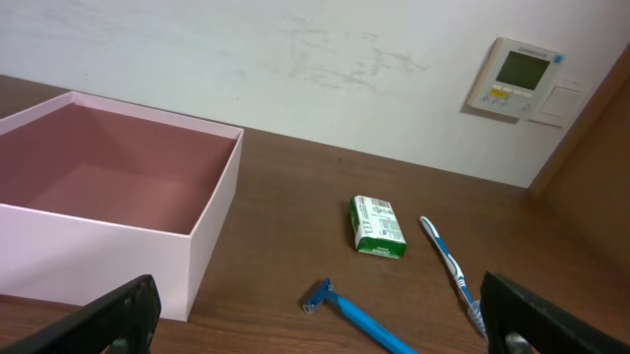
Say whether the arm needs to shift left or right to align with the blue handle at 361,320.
Right.
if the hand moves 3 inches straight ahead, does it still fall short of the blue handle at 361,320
Yep.
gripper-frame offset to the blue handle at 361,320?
Right 1.7 inches, down 6.4 inches, forward 5.2 inches.
